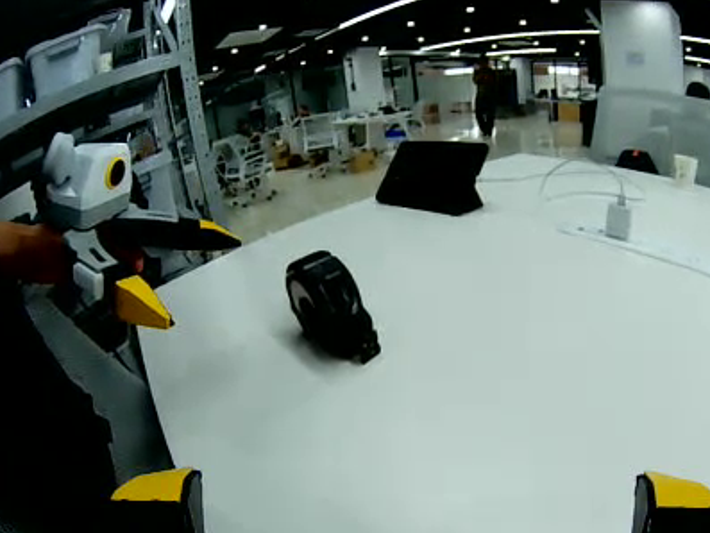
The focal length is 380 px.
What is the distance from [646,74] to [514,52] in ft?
6.443

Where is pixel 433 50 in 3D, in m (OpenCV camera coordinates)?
(1.012, -3.158, 4.793)

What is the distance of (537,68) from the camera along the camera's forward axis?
4.468 metres

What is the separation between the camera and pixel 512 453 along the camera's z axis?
211mm

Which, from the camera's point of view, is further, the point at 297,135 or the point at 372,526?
the point at 297,135

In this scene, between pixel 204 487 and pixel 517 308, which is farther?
pixel 517 308

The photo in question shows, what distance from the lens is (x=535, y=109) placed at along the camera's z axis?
4573 mm

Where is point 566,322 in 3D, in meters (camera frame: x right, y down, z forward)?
(0.200, 0.053, 0.319)

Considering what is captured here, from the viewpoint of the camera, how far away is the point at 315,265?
1.131 ft

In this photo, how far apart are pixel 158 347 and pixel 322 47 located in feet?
18.836

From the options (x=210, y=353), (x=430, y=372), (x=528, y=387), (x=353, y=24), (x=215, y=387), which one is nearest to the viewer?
(x=528, y=387)

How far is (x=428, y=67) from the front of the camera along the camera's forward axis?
190.60 inches

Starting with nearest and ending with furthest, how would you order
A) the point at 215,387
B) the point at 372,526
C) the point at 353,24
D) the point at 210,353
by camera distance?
1. the point at 372,526
2. the point at 215,387
3. the point at 210,353
4. the point at 353,24

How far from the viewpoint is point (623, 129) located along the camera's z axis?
94.0cm

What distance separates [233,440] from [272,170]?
200.31 inches

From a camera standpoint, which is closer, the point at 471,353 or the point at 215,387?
the point at 471,353

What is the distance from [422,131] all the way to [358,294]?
4642 mm

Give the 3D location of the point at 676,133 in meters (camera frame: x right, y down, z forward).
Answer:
(0.938, -0.432, 0.780)

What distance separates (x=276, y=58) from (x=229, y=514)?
6097mm

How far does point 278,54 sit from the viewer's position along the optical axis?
16.808ft

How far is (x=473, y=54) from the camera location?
15.228ft

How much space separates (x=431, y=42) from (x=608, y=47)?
2520mm

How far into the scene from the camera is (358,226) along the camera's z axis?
654 mm
